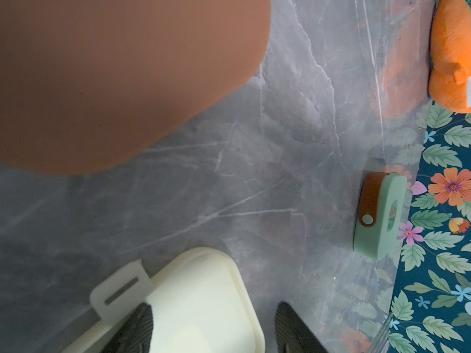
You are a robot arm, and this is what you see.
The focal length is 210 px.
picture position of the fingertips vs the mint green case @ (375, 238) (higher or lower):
lower
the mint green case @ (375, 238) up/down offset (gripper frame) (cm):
down 8
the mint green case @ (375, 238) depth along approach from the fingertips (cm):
15
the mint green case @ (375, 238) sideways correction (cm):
right 20
